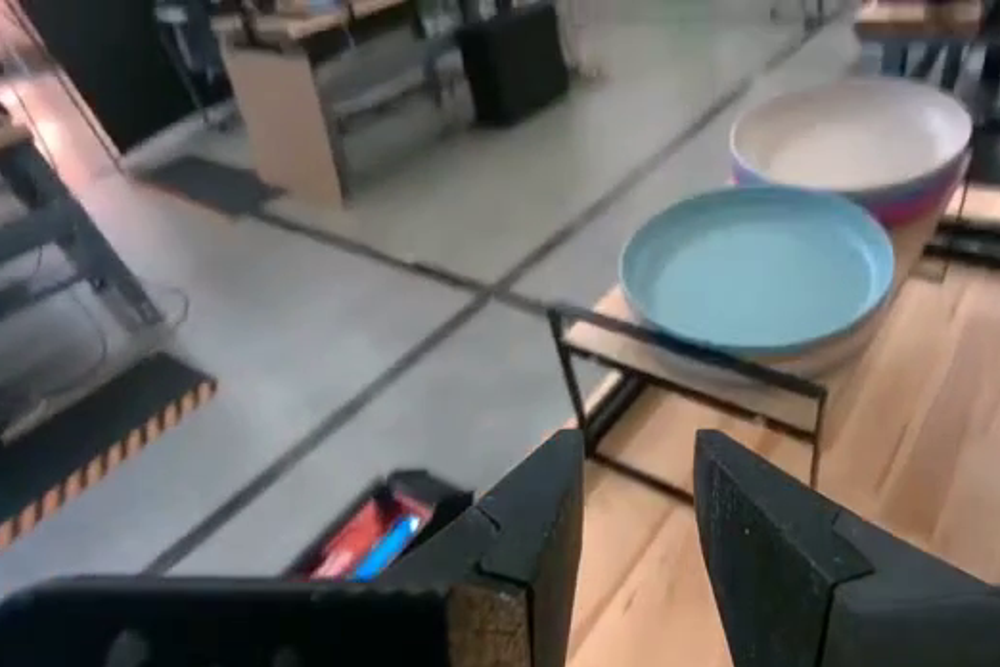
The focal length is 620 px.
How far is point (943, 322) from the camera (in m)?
0.635
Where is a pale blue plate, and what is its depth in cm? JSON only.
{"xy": [759, 265], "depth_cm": 46.1}
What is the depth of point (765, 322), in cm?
41.6
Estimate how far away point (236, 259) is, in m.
3.006
